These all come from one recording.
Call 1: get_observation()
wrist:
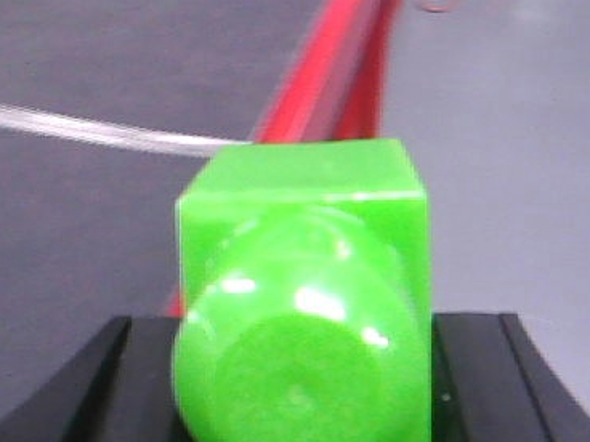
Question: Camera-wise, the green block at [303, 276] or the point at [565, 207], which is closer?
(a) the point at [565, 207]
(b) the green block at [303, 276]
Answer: (b) the green block at [303, 276]

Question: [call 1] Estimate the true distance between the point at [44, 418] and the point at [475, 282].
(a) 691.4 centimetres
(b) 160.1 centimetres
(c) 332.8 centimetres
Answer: (b) 160.1 centimetres

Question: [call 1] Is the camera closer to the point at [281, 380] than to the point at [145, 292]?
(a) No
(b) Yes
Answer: (b) Yes

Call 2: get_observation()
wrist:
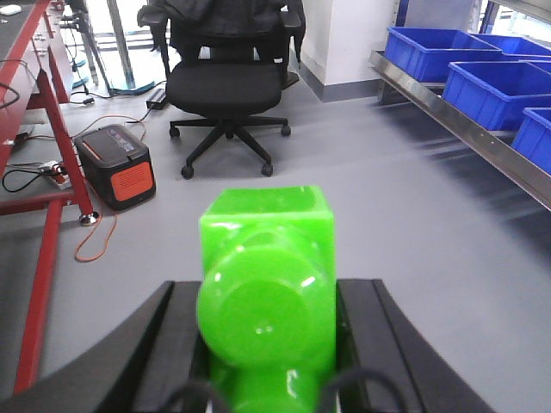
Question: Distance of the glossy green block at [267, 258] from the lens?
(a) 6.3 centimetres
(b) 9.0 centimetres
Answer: (b) 9.0 centimetres

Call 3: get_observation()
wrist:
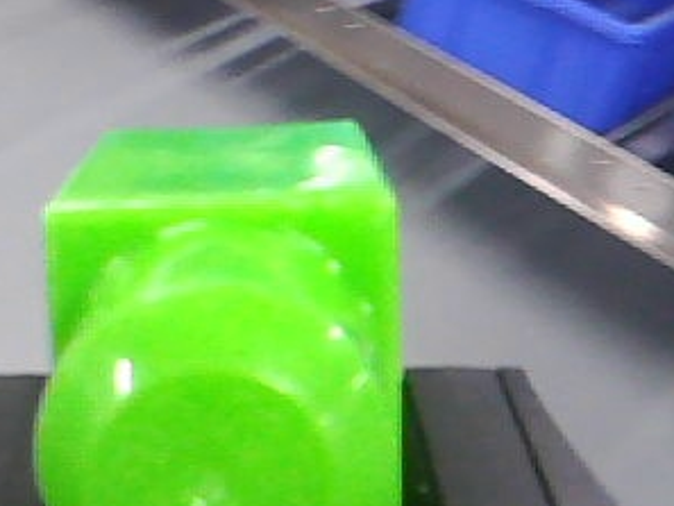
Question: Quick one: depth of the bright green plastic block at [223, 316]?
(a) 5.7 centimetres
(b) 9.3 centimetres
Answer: (b) 9.3 centimetres

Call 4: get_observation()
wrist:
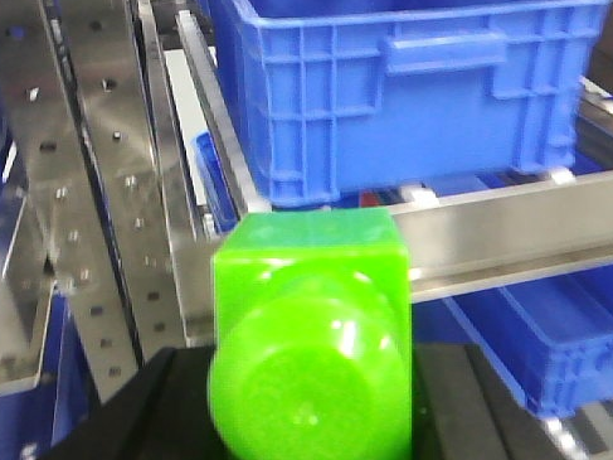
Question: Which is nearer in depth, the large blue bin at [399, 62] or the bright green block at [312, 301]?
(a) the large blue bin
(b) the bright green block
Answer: (b) the bright green block

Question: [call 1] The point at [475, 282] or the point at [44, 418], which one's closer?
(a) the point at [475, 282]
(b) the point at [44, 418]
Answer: (b) the point at [44, 418]

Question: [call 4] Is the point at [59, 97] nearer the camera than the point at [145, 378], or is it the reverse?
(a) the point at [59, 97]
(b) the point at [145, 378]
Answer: (b) the point at [145, 378]

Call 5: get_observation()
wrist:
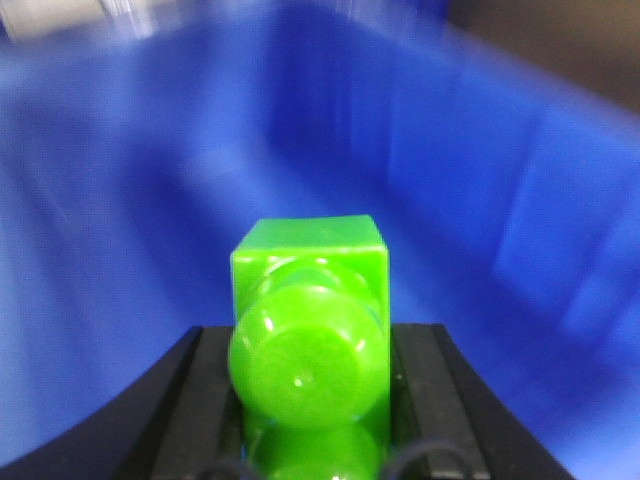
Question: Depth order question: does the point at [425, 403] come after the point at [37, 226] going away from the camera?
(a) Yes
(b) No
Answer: (b) No

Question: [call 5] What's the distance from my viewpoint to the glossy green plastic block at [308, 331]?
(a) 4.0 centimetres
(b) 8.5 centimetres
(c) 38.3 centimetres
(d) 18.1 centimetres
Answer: (b) 8.5 centimetres

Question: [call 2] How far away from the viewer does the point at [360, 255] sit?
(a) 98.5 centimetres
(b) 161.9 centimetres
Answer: (b) 161.9 centimetres

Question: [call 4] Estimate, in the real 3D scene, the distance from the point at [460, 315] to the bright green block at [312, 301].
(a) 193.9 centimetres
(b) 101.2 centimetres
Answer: (b) 101.2 centimetres

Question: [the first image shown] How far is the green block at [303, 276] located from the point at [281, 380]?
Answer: 1.2 centimetres

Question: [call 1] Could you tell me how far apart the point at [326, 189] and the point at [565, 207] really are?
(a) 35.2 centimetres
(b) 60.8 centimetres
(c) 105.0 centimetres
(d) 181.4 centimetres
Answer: (d) 181.4 centimetres

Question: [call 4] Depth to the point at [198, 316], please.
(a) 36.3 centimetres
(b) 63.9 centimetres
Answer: (b) 63.9 centimetres

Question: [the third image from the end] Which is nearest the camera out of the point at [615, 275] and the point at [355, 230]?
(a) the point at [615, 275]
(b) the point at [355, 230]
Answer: (b) the point at [355, 230]

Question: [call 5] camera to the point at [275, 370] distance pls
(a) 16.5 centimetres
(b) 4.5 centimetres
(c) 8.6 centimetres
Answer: (c) 8.6 centimetres

